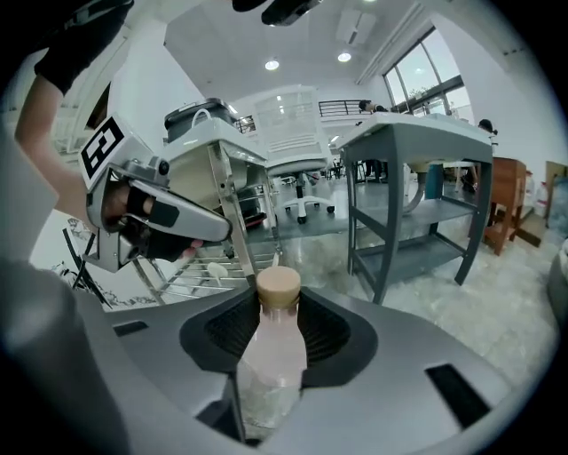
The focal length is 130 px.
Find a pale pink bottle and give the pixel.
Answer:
(272, 347)

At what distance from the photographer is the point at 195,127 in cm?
21.6

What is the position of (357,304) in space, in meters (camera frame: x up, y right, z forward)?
(-0.049, 0.045, 0.067)

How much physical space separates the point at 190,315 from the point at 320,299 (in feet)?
0.258

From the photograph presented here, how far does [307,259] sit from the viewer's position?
82.6cm

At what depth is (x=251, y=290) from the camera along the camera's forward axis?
0.323 feet

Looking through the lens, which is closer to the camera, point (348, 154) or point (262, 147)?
point (348, 154)

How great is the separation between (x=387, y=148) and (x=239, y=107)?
710.0cm

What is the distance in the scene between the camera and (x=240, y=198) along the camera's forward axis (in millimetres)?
964

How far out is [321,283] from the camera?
776 millimetres

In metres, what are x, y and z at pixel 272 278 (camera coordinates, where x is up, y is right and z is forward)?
(-0.044, -0.008, 0.102)

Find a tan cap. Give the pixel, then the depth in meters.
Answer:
(277,285), 0.097 meters

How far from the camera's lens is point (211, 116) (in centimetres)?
73.8

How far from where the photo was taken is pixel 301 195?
3.616 feet

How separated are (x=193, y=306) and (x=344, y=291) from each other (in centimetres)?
81.9

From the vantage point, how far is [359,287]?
0.672 metres

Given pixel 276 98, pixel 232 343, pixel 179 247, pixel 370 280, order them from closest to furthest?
1. pixel 232 343
2. pixel 179 247
3. pixel 370 280
4. pixel 276 98

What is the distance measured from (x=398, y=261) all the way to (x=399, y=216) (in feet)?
1.423

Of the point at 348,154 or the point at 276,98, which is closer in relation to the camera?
the point at 348,154
